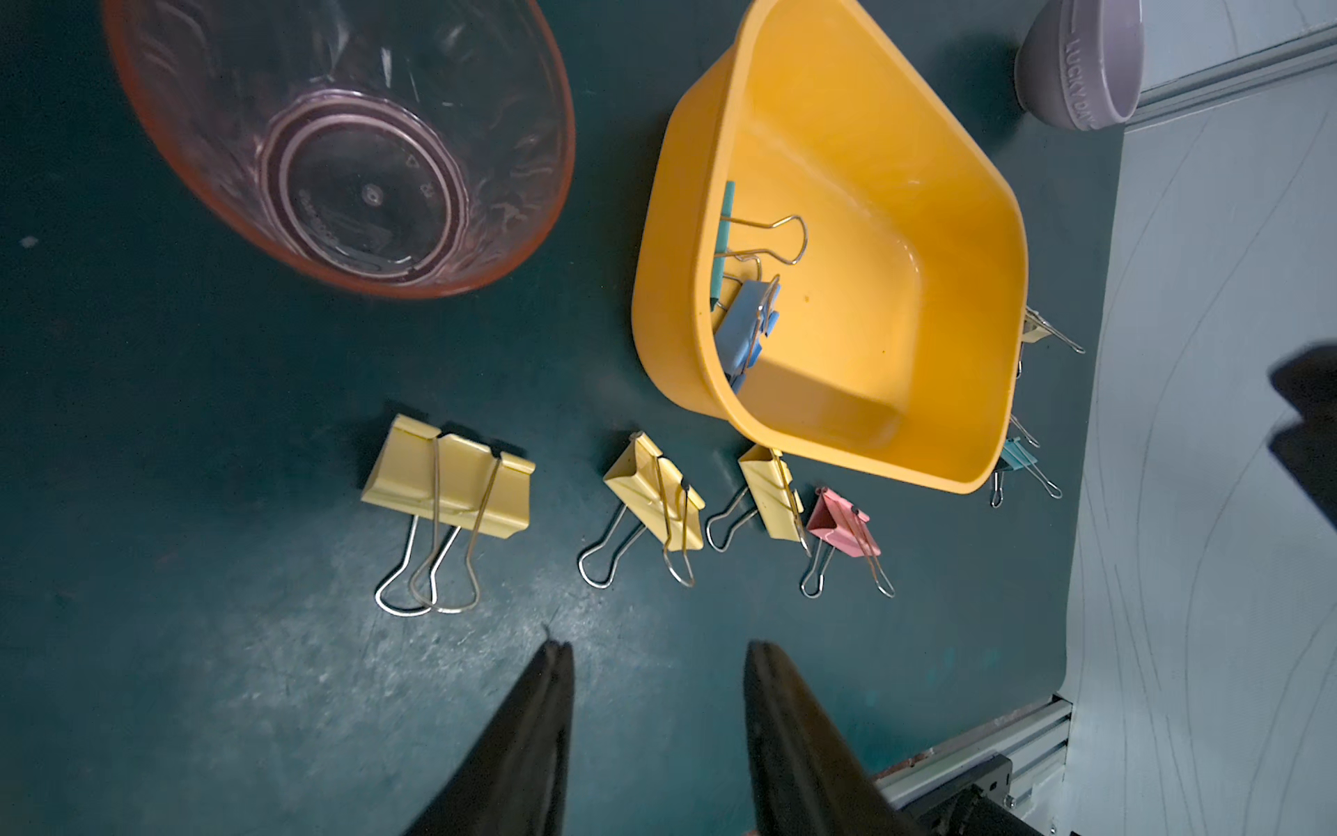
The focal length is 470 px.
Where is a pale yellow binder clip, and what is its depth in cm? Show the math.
Location: (429, 465)
Edges: (406, 616), (469, 440)
Size in pixels = sqrt((469 - 406)^2 + (616 - 440)^2) = 187 px
Actual size ≈ 6.2 cm
Distance from the camera = focal length * actual size / size in pixels = 470 * 6.2 / 187 = 15.6 cm
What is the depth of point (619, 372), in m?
0.206
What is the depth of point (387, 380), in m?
0.157
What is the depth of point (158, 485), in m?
0.128
